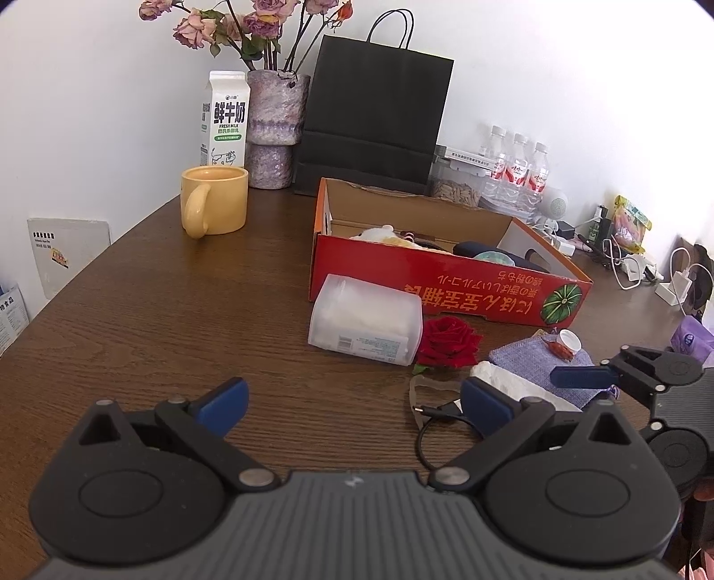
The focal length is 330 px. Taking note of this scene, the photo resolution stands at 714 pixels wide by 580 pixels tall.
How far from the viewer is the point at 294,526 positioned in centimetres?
4.5

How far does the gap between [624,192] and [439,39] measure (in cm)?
69.8

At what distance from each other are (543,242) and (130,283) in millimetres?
533

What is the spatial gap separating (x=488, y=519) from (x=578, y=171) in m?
0.951

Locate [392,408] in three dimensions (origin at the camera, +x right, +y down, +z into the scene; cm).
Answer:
(2.6, 7.8, 22.5)

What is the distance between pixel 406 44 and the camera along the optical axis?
54.7 centimetres

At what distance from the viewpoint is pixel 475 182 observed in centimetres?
61.8

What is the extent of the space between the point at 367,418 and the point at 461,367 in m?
0.104

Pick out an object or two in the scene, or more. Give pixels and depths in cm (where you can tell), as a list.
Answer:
- cable [435,417]
- mug [214,205]: 38.7 cm

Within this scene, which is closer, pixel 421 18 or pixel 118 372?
pixel 118 372

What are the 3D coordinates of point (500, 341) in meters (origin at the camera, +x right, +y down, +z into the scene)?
(0.148, 0.044, 0.315)

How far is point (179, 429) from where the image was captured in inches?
2.87

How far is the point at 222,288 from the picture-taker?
0.313m

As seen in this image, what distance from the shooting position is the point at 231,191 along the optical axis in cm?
39.3

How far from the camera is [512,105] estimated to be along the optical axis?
62.5 cm

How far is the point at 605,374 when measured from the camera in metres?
0.197

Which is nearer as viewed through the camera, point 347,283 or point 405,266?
point 347,283

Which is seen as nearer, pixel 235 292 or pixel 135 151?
pixel 235 292
